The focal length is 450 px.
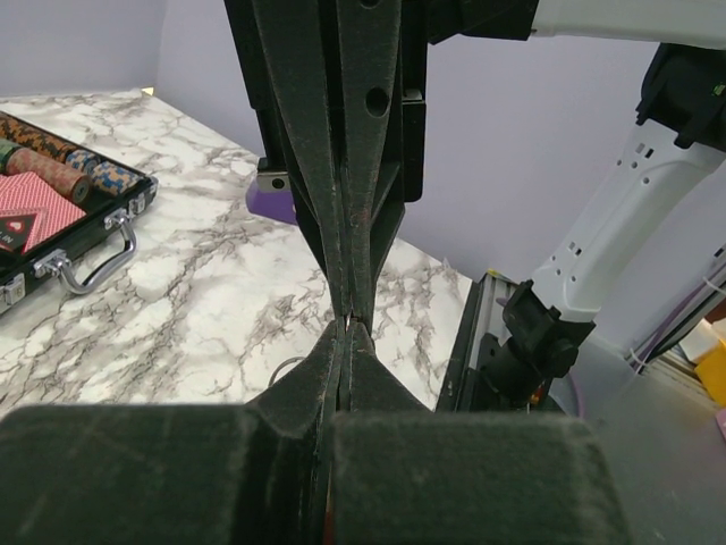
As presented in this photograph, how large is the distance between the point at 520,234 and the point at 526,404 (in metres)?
0.335

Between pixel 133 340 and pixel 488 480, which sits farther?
pixel 133 340

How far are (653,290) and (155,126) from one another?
0.870m

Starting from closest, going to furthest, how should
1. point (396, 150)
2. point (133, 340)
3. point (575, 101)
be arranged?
1. point (396, 150)
2. point (133, 340)
3. point (575, 101)

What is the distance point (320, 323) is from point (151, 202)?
25.6 centimetres

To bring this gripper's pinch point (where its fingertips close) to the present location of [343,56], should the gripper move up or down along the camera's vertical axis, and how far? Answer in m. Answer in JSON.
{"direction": "up", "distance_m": 0.091}

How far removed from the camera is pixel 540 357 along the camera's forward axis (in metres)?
0.477

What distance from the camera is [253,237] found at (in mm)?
600

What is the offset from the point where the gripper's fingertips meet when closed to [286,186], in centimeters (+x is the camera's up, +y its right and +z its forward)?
(6.2, -3.2, 6.3)

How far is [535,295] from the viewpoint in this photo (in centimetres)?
47.5

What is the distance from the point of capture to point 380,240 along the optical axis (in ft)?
0.626

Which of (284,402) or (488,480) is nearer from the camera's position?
(488,480)

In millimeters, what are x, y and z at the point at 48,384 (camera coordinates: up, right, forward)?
(-81, -241, 333)

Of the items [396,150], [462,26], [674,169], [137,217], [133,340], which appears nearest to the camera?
[396,150]

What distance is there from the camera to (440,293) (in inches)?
27.40

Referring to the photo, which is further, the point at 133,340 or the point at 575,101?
the point at 575,101

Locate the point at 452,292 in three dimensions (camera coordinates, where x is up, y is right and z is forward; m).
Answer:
(-0.023, 0.138, 0.716)

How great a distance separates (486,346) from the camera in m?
0.621

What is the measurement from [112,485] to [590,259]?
0.455 m

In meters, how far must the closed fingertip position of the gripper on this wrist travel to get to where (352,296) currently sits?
0.013

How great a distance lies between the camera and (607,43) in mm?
618

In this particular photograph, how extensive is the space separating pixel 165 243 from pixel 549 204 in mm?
591

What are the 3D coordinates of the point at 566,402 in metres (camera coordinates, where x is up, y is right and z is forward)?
(-0.169, 0.273, 0.600)

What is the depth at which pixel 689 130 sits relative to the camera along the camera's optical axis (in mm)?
345

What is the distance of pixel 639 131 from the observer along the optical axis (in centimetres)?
37.9

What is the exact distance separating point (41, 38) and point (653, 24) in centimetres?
75.9

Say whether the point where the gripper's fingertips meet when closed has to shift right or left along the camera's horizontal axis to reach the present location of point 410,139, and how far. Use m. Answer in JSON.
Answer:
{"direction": "right", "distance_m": 0.025}
